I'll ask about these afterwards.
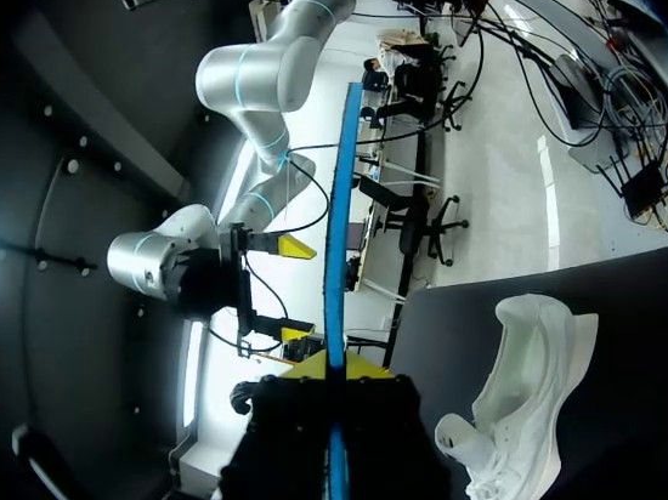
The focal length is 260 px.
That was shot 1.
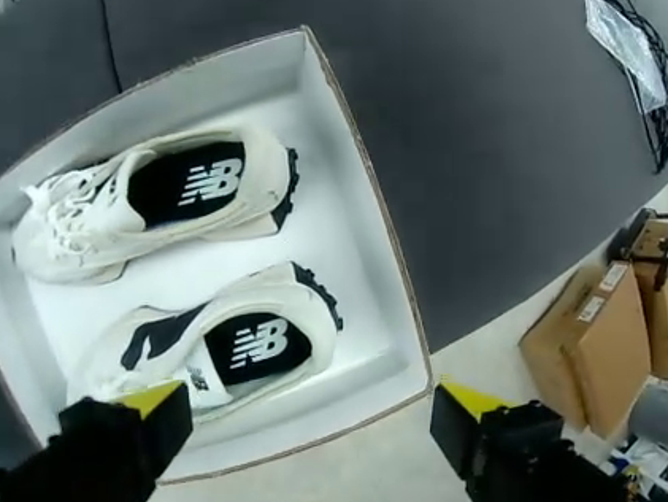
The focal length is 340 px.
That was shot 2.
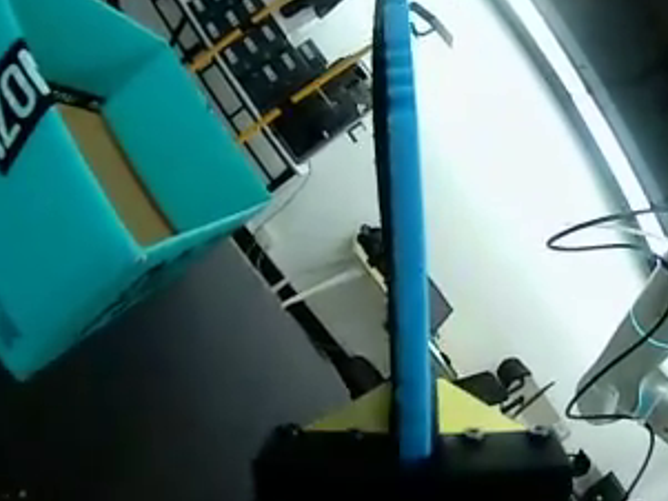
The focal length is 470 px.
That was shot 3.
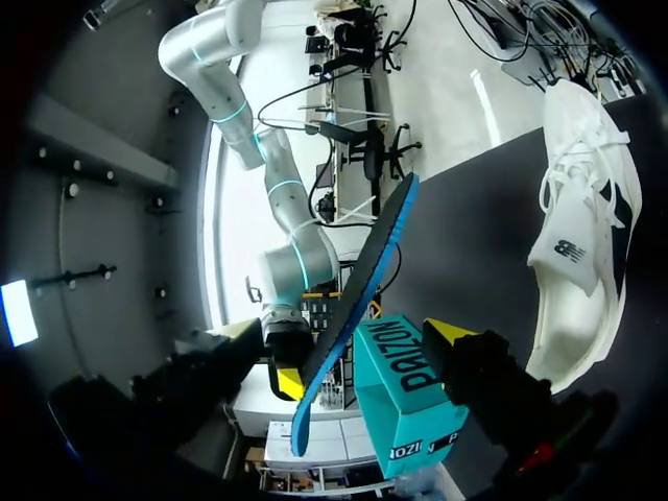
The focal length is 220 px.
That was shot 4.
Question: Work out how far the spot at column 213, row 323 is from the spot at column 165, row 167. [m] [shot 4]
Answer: 2.30 m

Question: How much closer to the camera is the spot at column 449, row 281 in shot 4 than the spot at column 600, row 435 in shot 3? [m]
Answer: 2.89 m

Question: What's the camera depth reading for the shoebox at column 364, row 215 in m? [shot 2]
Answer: 0.26 m

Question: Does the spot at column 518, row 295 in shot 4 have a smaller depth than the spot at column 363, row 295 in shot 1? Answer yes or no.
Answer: yes

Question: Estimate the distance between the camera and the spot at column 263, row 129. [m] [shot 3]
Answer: 2.57 m

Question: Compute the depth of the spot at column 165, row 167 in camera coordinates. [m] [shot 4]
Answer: 2.17 m

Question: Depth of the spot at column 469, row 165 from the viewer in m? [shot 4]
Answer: 0.33 m

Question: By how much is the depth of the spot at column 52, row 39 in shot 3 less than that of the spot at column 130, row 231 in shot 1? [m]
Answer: 2.02 m

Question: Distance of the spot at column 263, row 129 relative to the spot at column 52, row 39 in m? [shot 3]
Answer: 2.23 m

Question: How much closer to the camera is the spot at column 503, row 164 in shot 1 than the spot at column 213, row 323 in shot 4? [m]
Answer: 1.10 m

